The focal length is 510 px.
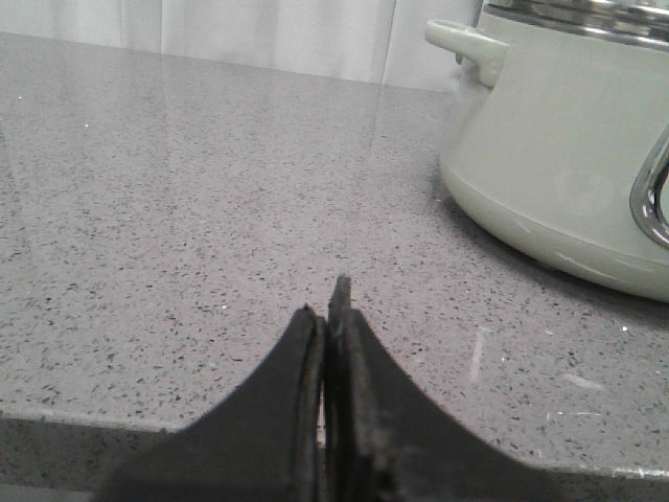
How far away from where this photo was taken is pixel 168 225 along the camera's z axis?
305 mm

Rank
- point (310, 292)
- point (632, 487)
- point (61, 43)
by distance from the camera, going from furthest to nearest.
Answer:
point (61, 43), point (310, 292), point (632, 487)

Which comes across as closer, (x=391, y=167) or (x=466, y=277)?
(x=466, y=277)

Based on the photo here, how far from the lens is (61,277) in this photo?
0.811 ft

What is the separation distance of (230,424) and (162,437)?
0.420 feet

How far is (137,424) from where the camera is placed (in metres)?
0.179

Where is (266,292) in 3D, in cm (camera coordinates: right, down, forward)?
(-3.5, 3.2, 25.6)

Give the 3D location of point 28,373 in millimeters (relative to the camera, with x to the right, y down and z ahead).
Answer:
(-114, 54, 192)

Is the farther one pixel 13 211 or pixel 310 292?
pixel 13 211

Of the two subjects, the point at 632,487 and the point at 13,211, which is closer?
the point at 632,487

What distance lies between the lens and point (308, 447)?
7.5 centimetres

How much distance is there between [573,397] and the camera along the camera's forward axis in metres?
0.217

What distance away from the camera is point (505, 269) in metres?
0.308

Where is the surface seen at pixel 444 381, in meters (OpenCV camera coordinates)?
(0.046, 0.064, 0.216)

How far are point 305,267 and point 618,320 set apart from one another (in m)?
0.168

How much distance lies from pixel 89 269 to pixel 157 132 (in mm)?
221

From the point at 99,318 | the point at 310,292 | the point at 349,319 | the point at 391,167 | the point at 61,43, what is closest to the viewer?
the point at 349,319

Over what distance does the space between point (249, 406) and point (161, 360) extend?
0.146 m

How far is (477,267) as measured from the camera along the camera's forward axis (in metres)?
0.305

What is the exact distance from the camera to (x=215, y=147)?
432mm

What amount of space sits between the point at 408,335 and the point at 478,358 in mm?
32

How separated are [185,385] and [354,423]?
140 millimetres

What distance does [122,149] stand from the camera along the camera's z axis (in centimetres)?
40.2
